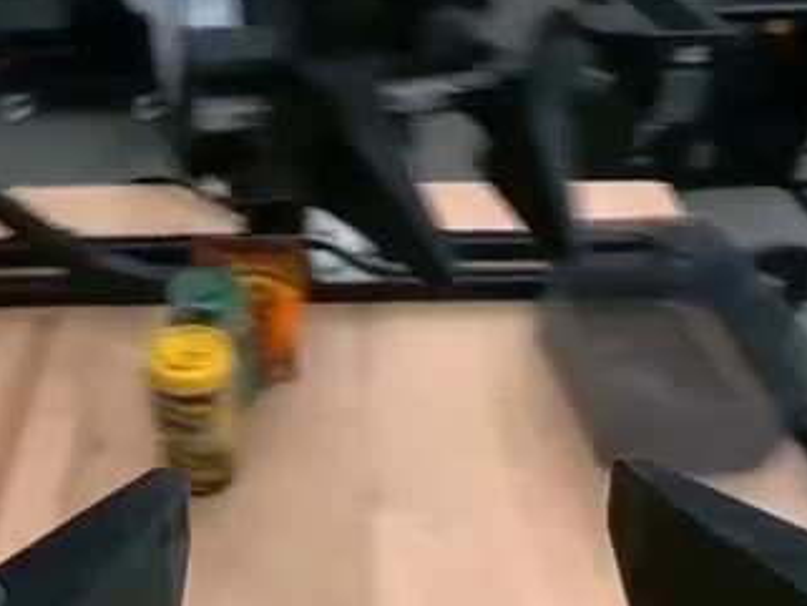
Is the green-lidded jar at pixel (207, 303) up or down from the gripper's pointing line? down
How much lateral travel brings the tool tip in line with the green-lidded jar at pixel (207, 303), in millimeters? 78 left
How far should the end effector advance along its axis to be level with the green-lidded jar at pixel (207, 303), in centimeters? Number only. 38.3
